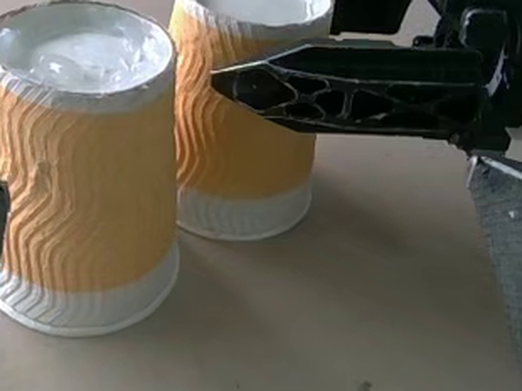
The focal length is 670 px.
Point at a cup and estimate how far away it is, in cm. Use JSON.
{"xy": [81, 73], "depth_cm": 18.7}
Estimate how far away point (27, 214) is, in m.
0.190
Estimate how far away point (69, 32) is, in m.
0.200
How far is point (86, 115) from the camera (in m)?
0.176
